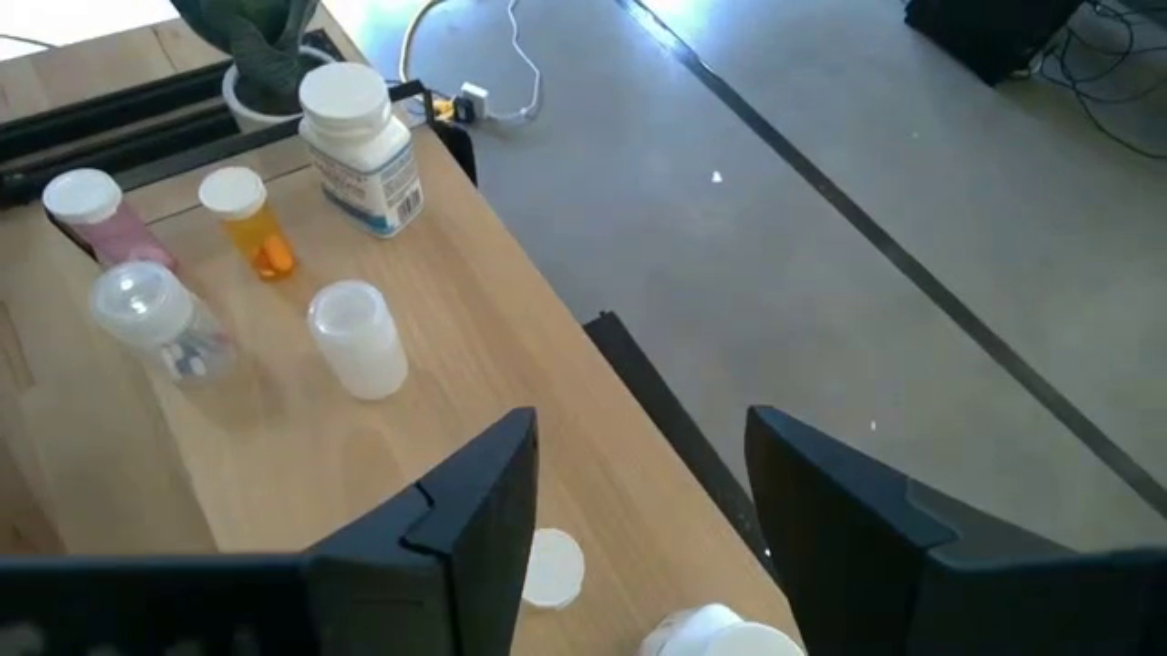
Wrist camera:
Q: When resizing the outline of the cap at (82, 192) to match the bottle at (358, 137), would a scale factor below 1 be an error?
A: Yes.
Q: Does the orange vial appear somewhere other than right of the photo's centre?
A: Yes.
Q: Which would leave less of the scene visible when the robot holds it up to its camera, the bottle at (358, 137) or the cap at (82, 192)?
A: The bottle.
Q: If the robot finishes with the cap at (82, 192) and moves on to the bottle at (358, 137), is its sideways motion in the image to the left or right?
A: Right.
Q: On a slide of this picture viewed from its reverse side, which way from the cap at (82, 192) is the bottle at (358, 137), left or right?
A: Left.
